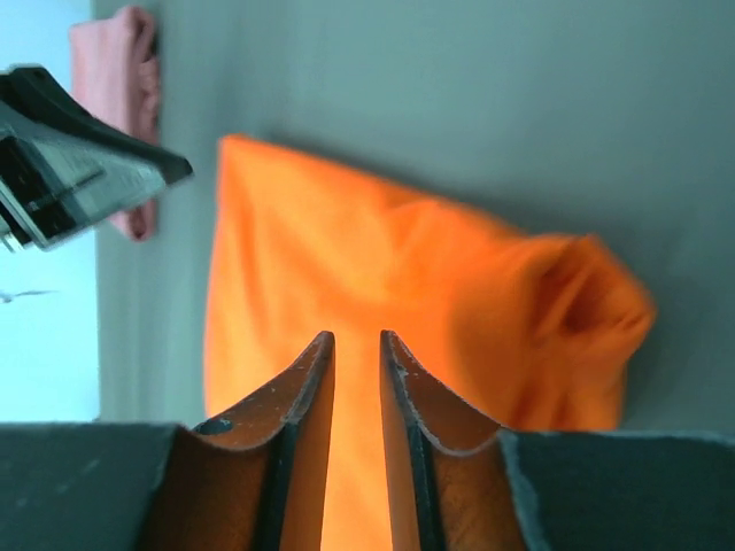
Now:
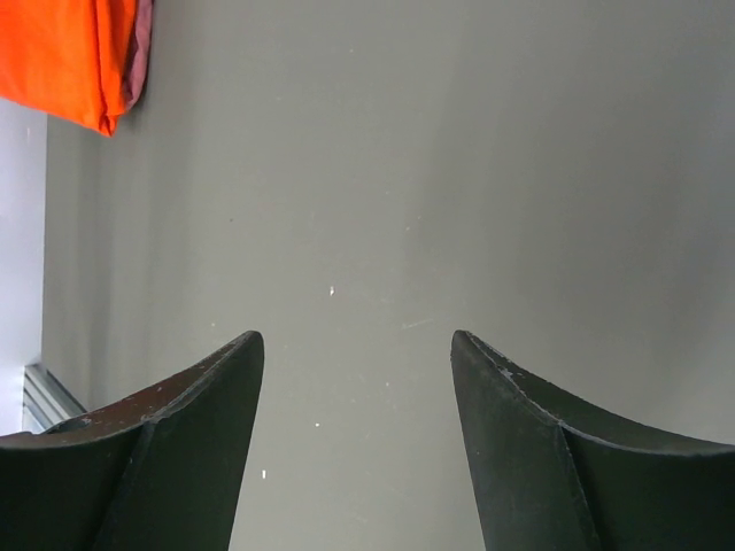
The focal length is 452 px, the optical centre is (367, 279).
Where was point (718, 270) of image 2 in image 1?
out of view
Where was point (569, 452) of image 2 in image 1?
on the gripper
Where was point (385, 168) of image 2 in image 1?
hidden
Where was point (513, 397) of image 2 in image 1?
on the gripper
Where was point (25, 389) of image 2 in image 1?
hidden
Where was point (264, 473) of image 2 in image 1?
out of view
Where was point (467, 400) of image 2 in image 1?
on the gripper
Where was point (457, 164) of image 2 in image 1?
hidden
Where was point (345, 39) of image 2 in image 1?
hidden
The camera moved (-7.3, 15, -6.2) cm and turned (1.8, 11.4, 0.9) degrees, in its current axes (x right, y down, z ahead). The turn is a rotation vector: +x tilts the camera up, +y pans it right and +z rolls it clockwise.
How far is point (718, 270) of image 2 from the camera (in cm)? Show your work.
In image 1: out of view, so can't triangulate
Estimated depth ≈ 19.4 cm
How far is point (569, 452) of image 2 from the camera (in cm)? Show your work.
In image 1: it moves with the camera, so can't triangulate
Estimated depth ≈ 6.6 cm
